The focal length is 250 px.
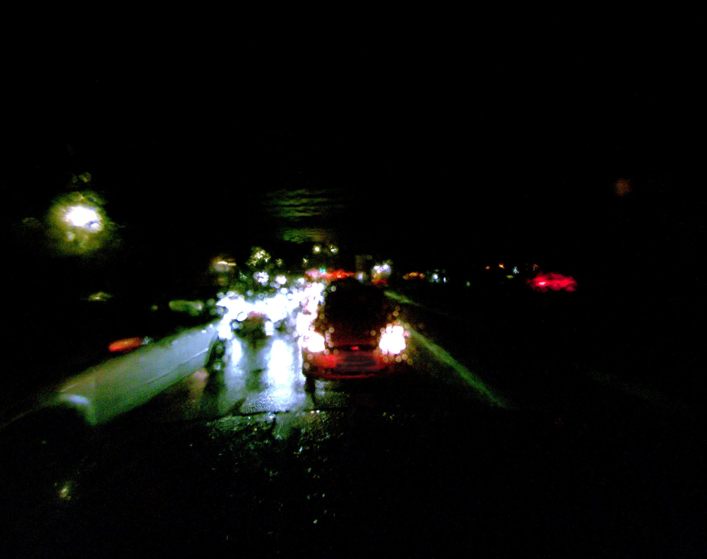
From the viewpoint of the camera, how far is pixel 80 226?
430 inches

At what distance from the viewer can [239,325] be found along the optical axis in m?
8.00

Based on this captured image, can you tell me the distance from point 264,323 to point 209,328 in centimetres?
393

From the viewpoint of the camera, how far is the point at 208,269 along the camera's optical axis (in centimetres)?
2091

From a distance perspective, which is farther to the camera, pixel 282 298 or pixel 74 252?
pixel 74 252

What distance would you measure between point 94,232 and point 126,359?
45.2ft

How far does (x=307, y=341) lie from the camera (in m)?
3.73

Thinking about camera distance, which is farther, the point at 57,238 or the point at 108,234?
the point at 108,234

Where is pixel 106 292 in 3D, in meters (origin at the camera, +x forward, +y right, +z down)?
(12.05, -12.04, 0.49)

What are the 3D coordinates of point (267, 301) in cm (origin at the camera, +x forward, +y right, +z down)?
(814, -286, 64)

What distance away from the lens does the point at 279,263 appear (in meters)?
74.6

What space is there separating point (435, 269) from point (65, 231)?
6098cm

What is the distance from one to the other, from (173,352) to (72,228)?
12.6 m

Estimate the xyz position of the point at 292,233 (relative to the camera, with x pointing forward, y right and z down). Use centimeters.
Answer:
(1861, -468, -364)

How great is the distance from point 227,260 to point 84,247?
13.1 m

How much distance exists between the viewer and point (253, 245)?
77.7 ft

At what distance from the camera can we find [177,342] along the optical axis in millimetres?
3407

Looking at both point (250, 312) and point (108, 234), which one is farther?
point (108, 234)

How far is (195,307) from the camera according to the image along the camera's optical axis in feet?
13.9

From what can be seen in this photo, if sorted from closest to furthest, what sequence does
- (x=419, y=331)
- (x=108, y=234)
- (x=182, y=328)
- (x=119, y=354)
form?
(x=119, y=354) → (x=182, y=328) → (x=419, y=331) → (x=108, y=234)

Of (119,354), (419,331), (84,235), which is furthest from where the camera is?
(84,235)

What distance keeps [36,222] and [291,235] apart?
1240 centimetres

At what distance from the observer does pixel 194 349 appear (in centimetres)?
372
